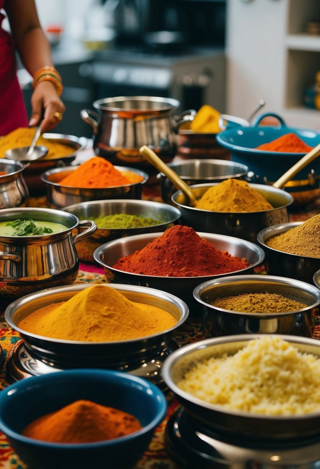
How much length does the stainless steel pot seen at (x=134, y=128) have?
roughly 0.24 metres
real length of the steel serving bowl seen at (x=96, y=350)?
roughly 0.24 metres
What's the as-the-crow-flies distance from the pile of turmeric powder seen at (x=97, y=317) to the pile of red chili powder seen at (x=180, y=256)?
roughly 0.25 metres
